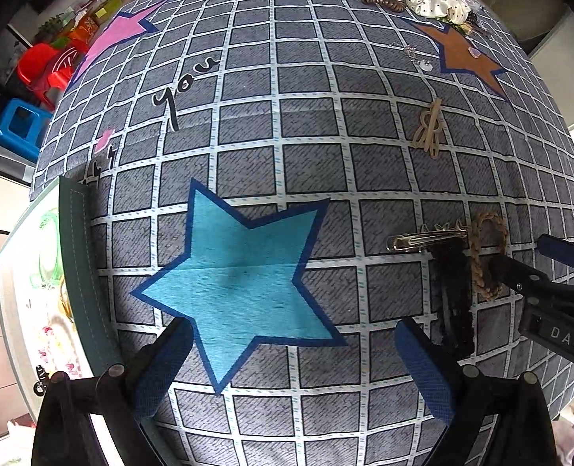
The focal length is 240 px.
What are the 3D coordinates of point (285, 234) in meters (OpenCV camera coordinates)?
(-0.001, 0.001, 0.138)

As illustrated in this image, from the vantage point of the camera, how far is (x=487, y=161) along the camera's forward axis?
14.0 centimetres

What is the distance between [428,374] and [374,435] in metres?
0.094

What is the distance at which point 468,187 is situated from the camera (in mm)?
137

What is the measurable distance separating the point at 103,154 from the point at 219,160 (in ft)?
0.378

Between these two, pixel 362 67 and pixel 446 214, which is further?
pixel 362 67

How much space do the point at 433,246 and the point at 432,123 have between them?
94 mm

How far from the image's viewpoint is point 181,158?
15.0 centimetres

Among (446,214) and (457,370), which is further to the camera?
(446,214)

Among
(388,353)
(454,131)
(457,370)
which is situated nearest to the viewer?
(457,370)

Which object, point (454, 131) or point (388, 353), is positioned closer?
point (388, 353)

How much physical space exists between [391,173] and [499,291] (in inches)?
4.51

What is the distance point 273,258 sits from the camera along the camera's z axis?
0.446ft

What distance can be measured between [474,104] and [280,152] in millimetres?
187

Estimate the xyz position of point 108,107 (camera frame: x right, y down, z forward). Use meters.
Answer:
(-0.173, -0.126, 0.167)

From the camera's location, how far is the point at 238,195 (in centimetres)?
14.3

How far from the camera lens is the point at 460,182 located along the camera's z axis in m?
0.138

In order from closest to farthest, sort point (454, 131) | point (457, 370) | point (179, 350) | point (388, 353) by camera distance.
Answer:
point (457, 370) → point (179, 350) → point (388, 353) → point (454, 131)

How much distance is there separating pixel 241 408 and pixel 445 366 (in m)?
0.121

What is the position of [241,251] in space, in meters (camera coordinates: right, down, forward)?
(-0.026, 0.010, 0.138)

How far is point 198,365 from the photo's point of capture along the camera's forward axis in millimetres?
127

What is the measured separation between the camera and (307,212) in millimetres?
139

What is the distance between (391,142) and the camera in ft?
0.476
